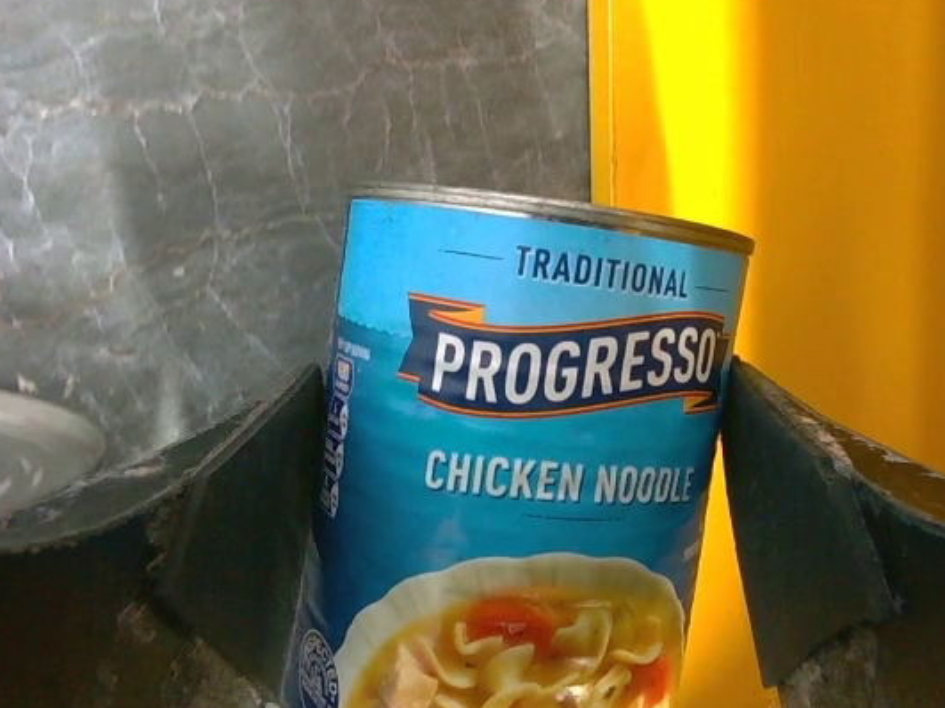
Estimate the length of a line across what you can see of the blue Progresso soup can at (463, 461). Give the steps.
Actual size ≈ 6.4 cm
Edge pixels: (325, 443), (706, 494)
Size in pixels = sqrt((706 - 325)^2 + (494 - 443)^2) = 384 px
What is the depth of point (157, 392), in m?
0.161
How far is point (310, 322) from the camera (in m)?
0.173
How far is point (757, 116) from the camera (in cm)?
20.9
